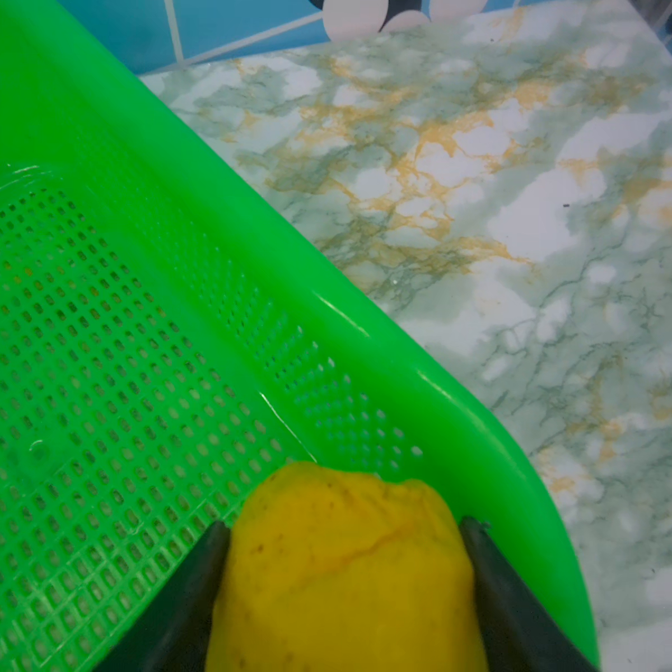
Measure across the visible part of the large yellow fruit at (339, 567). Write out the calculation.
Actual size: about 5.0 cm
Opposite edges: (225, 567), (471, 567)
Size in pixels = 471 - 225 = 246 px
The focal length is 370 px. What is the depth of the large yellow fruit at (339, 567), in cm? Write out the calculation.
Distance from the camera = focal length * actual size / size in pixels = 370 * 5.0 / 246 = 7.5 cm
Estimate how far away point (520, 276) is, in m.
0.221
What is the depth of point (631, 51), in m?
0.290
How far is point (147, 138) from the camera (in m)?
0.129
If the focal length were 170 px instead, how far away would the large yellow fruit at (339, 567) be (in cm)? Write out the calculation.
Distance from the camera = focal length * actual size / size in pixels = 170 * 5.0 / 246 = 3.5 cm
